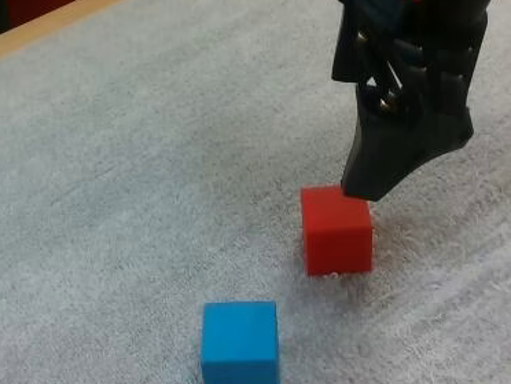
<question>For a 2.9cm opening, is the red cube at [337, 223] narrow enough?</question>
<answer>No</answer>
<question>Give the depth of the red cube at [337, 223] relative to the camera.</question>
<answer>About 49cm</answer>
